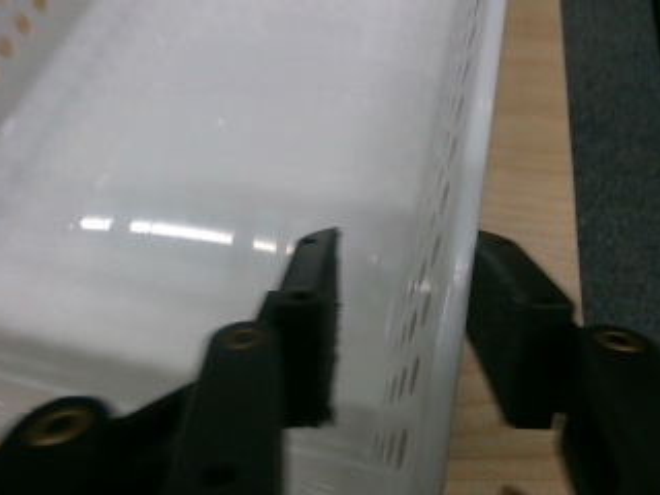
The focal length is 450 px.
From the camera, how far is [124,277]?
7.23 inches

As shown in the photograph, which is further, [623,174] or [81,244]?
[623,174]

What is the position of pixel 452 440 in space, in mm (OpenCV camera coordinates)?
(43, 67, 153)

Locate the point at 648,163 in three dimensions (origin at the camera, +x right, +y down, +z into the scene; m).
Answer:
(0.723, -0.190, 0.966)

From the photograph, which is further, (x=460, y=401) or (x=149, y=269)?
(x=149, y=269)

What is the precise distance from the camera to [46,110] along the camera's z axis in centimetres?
21.7

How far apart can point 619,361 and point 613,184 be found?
1.070 m

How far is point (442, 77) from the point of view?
216 millimetres

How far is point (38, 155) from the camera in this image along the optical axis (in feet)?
0.680

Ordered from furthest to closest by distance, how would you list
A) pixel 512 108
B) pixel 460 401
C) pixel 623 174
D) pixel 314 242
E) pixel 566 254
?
1. pixel 623 174
2. pixel 512 108
3. pixel 566 254
4. pixel 460 401
5. pixel 314 242

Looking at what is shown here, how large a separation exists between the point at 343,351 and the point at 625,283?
903mm

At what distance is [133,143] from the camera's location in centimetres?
20.9

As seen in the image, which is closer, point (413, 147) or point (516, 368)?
point (516, 368)

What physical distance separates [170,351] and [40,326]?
5.2 cm

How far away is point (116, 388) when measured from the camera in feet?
0.546

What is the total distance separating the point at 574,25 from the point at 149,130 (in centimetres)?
130.3

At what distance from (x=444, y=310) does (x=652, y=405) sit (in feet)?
0.113

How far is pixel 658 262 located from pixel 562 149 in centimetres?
87.4

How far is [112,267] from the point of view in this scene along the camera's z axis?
0.186m

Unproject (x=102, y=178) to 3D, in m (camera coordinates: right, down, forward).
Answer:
(-0.099, -0.030, 0.202)

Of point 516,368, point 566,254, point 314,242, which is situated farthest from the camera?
point 566,254

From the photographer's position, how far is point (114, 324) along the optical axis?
17.6 cm

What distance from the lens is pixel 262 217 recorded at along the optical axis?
0.190m
